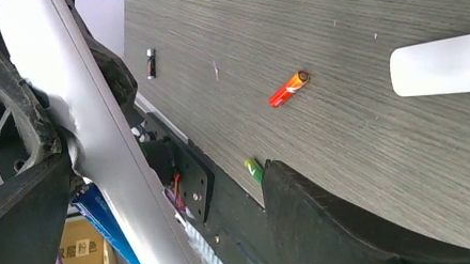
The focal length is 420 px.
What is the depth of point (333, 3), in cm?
27.6
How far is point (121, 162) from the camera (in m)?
0.135
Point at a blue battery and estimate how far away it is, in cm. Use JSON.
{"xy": [104, 226], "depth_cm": 14.7}
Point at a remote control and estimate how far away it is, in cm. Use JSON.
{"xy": [97, 144], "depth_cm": 13.3}
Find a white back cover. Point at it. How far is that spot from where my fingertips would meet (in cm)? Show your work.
Where the fingertips would meet: at (165, 163), depth ≈ 14.9 cm
White back cover: at (451, 64), depth ≈ 20.3 cm
Ahead = object depth - fingertip depth = 20.3 - 14.9 = 5.4 cm
Right of the fingertips ≈ 13.9 cm
Down from the fingertips ≈ -4.2 cm
Straight-line distance = √(ahead² + right² + down²) = √(5.4² + 13.9² + (-4.2)²) = 15.5 cm
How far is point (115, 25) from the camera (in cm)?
75.6
